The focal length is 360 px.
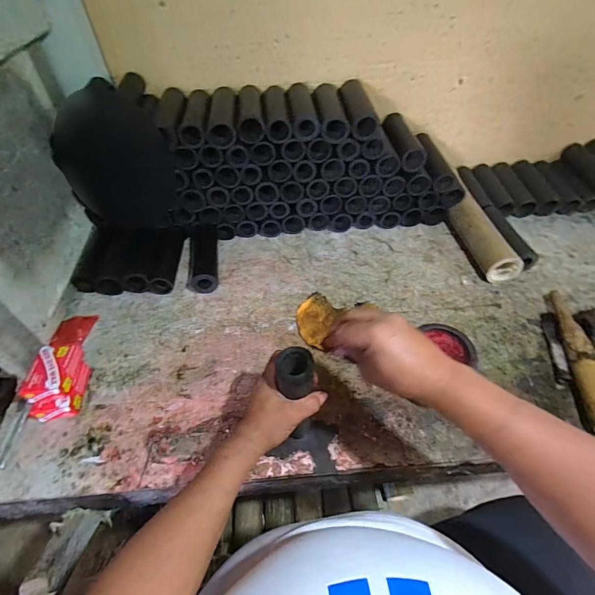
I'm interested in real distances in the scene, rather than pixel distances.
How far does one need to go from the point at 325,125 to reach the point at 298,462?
62.1cm

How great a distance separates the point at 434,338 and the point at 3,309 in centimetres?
69.7

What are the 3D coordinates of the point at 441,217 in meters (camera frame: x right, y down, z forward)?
(0.362, -0.200, 0.907)

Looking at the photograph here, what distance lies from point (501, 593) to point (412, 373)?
191 millimetres

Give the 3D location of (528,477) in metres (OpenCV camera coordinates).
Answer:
(0.192, 0.150, 0.300)

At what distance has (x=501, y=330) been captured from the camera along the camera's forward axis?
690 millimetres

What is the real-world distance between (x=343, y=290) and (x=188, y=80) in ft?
1.940

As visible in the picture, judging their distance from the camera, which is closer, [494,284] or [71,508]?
[71,508]

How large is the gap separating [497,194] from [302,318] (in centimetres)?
63.3

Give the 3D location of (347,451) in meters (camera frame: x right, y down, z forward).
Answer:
(0.077, 0.234, 0.550)

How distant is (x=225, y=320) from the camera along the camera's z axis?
734 millimetres

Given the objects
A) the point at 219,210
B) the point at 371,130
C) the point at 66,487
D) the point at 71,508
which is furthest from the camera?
the point at 219,210

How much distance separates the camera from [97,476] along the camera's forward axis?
0.532 metres

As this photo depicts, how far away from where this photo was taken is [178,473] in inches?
20.99

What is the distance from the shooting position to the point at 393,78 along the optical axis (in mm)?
838

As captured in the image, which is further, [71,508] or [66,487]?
[71,508]

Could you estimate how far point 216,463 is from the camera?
1.371 ft

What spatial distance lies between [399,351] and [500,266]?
1.698 feet

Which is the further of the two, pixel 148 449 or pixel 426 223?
pixel 426 223

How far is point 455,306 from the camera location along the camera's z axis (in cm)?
73.5

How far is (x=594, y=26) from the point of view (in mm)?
772

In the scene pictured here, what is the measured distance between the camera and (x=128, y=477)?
1.742ft

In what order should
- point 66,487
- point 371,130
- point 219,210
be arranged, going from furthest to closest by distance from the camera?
point 219,210 > point 371,130 > point 66,487
